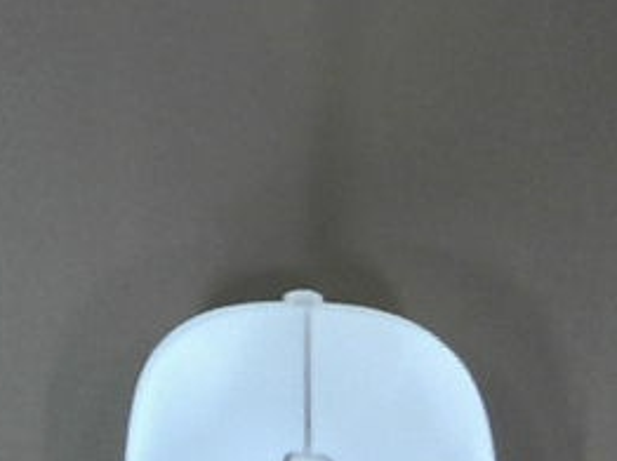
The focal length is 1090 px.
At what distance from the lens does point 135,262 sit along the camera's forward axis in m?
0.178

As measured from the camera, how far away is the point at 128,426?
0.189 metres

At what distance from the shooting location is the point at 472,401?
0.563ft

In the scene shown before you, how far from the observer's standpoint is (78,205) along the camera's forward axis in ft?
0.572

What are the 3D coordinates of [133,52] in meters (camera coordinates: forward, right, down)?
(0.165, -0.027, -0.027)

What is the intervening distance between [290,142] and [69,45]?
38 mm

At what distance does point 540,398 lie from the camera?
187mm

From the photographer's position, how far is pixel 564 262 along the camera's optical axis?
0.178 metres

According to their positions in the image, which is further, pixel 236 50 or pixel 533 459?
pixel 533 459

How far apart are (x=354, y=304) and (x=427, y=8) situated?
0.049 metres

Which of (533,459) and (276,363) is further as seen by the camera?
(533,459)

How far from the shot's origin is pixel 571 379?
0.185 metres

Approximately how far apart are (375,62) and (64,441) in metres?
0.084

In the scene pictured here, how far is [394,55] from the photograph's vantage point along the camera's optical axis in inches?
6.51

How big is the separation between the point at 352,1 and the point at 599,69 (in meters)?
0.038

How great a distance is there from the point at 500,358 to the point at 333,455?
3.5 centimetres

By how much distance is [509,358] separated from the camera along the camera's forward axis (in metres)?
0.184

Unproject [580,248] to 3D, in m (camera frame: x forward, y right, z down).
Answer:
(0.177, 0.042, 0.002)

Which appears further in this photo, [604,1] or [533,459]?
[533,459]

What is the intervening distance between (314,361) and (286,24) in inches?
1.98

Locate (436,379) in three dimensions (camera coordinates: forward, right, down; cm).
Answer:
(16.9, 1.9, 2.2)
